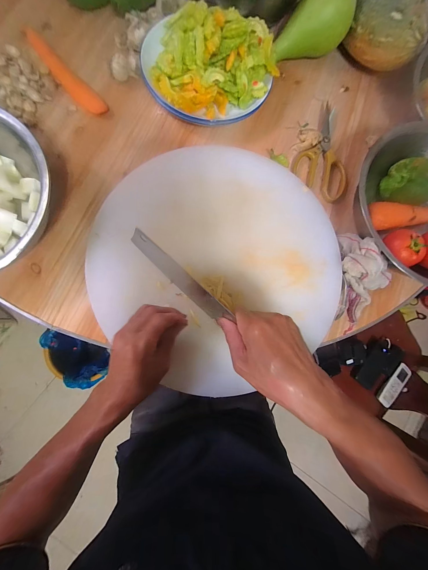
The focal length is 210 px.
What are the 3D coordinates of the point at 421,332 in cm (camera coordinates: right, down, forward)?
(117.6, 27.0, 120.8)

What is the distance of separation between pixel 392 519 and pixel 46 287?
1.868ft

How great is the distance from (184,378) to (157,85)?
0.511 metres

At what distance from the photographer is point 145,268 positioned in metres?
0.332

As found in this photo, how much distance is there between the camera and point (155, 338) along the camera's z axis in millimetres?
257

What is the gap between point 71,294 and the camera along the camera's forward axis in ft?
1.171

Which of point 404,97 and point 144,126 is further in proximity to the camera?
point 404,97

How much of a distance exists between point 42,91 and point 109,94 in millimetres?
113

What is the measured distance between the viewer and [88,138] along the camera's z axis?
39.9cm

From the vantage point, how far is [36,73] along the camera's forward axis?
15.53 inches

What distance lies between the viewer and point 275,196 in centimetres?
36.9

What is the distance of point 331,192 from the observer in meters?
0.430

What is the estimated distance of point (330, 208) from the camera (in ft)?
1.406

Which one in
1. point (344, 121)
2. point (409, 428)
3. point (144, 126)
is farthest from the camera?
point (409, 428)

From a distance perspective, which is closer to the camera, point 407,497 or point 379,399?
point 407,497

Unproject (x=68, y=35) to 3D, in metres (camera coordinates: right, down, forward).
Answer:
(-0.289, -0.495, 0.422)

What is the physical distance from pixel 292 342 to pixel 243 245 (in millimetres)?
192

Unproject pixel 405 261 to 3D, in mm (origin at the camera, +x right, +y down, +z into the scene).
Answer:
(341, -42, 379)

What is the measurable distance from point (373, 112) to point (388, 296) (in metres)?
0.415

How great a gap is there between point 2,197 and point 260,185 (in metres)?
0.414

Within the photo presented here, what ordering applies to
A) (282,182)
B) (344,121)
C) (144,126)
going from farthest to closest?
(344,121) → (144,126) → (282,182)

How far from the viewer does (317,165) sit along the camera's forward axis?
0.435 metres

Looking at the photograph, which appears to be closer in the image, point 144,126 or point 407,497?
point 407,497
